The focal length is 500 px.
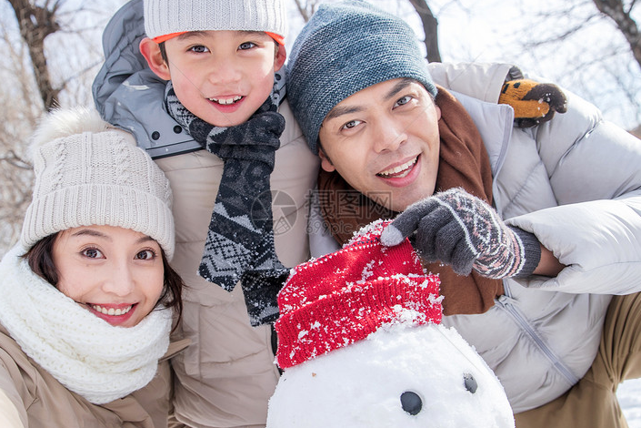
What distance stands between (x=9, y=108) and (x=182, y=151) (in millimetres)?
5961

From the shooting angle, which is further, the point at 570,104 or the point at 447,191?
the point at 570,104

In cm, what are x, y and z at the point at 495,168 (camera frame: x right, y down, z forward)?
(66, -17, 189)

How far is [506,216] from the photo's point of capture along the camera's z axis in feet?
6.25

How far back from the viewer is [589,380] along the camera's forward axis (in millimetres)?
1892

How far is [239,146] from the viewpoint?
1799 mm

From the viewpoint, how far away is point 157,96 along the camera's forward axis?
1988 mm

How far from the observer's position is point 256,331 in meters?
2.02

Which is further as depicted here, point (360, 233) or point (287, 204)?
point (287, 204)

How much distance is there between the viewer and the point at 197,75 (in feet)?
5.72

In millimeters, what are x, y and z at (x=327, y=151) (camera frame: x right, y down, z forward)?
(28, -239, 1924)

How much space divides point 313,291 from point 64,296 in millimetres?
898

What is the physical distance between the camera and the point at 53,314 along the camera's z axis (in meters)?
1.55

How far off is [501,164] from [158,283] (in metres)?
1.33

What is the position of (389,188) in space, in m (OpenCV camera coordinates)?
(0.25, -0.09, 1.82)

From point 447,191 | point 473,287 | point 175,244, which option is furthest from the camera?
point 175,244

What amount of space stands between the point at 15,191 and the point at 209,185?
6454mm

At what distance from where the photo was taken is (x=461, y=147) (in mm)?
1831

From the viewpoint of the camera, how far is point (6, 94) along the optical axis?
6.59 m

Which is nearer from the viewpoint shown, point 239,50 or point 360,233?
point 360,233

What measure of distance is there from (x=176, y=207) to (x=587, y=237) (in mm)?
1436

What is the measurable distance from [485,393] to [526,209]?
41.0 inches

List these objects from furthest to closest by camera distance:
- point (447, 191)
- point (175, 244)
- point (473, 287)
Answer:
1. point (175, 244)
2. point (473, 287)
3. point (447, 191)
